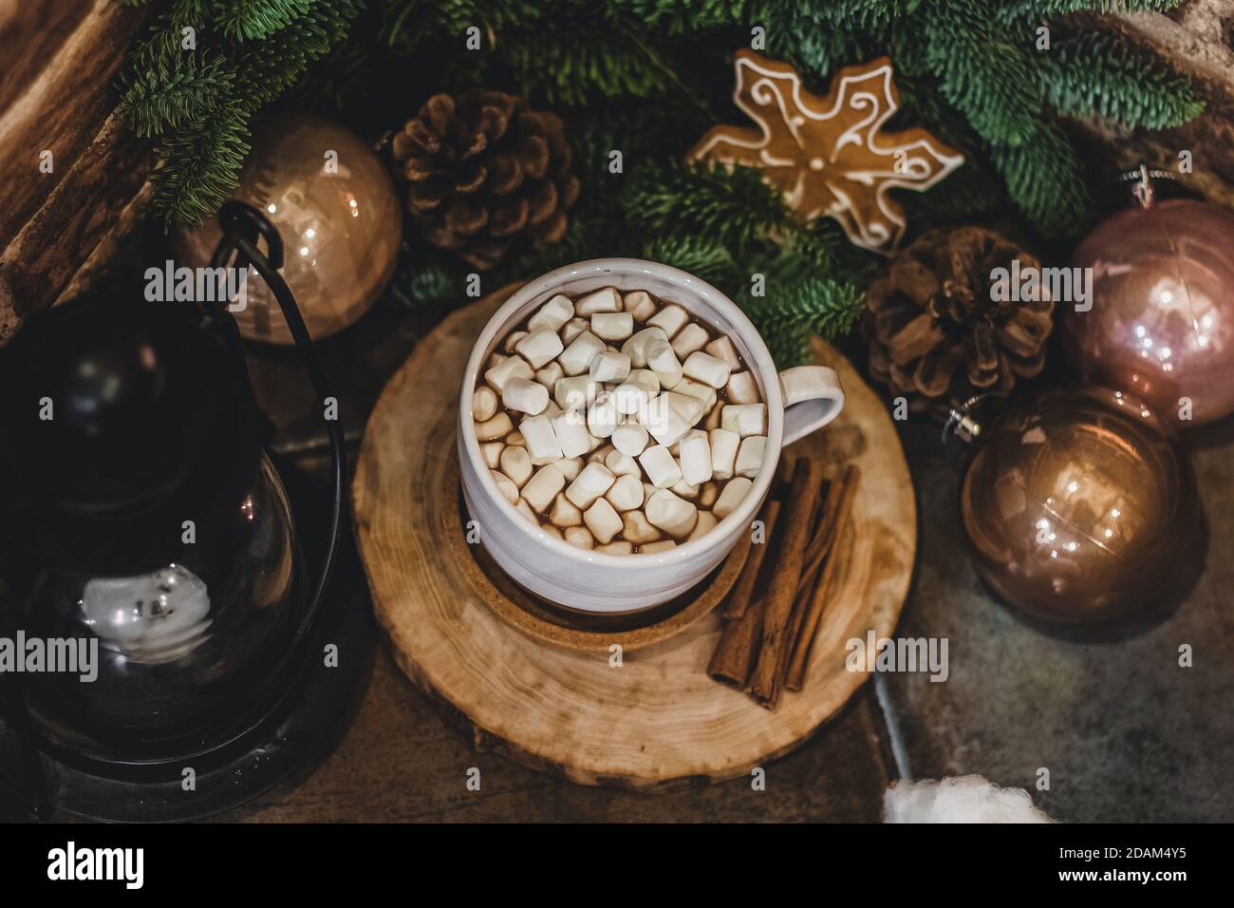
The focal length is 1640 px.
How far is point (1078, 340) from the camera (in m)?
0.562
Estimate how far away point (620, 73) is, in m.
0.559
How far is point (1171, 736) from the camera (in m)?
0.561
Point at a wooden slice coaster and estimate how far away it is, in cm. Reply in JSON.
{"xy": [590, 685], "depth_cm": 53.0}
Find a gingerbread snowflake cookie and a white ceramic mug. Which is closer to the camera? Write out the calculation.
Gingerbread snowflake cookie: pixel (830, 146), depth ~ 57.8 cm
White ceramic mug: pixel (687, 558), depth ~ 47.8 cm
Comparison: 47.8 < 57.8
Closer: white ceramic mug
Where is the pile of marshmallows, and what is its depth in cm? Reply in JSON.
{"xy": [620, 423], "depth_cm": 50.3}
